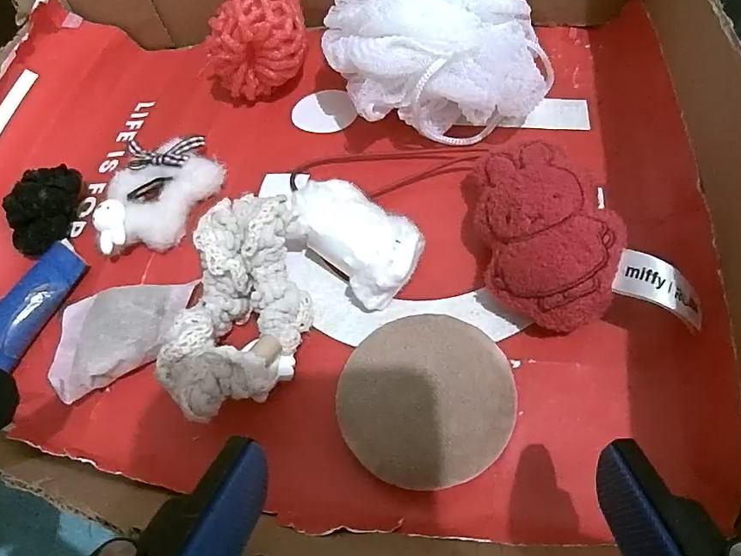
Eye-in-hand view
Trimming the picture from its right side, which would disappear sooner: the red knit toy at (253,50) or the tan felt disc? the tan felt disc
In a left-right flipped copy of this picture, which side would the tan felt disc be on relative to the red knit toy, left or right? left
